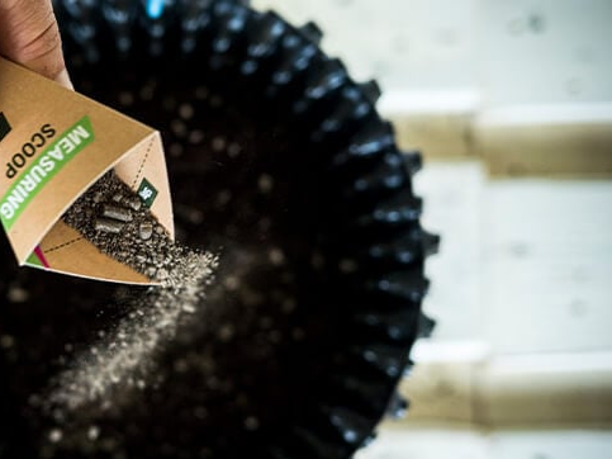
Okay, and how long is the green label located at (43, 170) in centimeters? No need to be exact.
Answer: Lengthwise, the green label located at (43, 170) comes in at around 6 centimetres.
